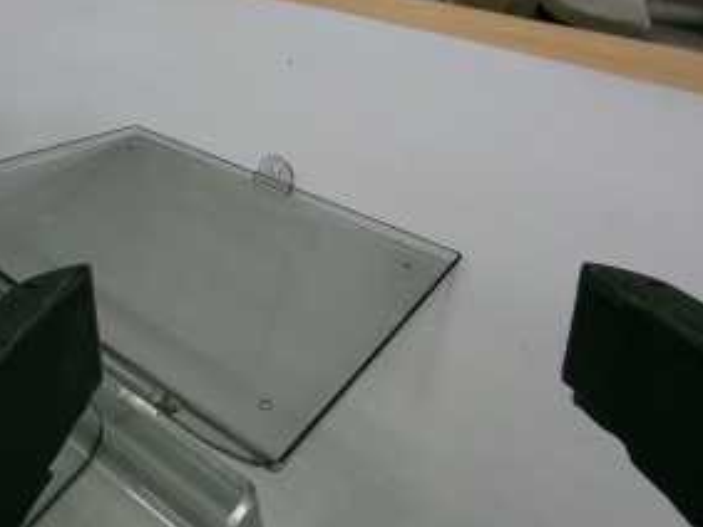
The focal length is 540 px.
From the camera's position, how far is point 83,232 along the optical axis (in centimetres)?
22.4

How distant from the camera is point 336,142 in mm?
270

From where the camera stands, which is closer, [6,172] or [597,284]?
[597,284]

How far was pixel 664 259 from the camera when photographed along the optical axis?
219 mm

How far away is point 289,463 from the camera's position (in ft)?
0.524

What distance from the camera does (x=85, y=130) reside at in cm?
27.8

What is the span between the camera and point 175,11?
1.271 feet

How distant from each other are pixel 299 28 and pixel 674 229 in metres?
0.254

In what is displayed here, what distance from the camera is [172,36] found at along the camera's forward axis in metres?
0.357

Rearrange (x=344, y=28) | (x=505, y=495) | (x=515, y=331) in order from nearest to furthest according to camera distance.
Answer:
(x=505, y=495), (x=515, y=331), (x=344, y=28)

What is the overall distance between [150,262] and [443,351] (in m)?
0.119

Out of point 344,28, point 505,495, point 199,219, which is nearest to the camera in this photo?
point 505,495

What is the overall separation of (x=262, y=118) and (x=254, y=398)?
167 millimetres

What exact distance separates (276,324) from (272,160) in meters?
0.099

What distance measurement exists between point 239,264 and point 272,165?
0.214 ft

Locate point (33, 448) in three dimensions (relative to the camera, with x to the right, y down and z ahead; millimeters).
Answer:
(-41, 24, 66)

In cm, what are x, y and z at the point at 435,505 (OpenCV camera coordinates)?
(2.3, 6.7, 15.4)

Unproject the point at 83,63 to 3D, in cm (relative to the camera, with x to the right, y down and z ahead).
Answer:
(-17.6, -13.2, 33.2)

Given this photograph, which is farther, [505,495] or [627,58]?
[627,58]

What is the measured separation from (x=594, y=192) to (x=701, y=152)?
6.2 cm

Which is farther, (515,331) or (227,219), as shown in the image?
(227,219)

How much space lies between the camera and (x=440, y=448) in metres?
0.165

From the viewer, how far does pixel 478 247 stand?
22.2cm
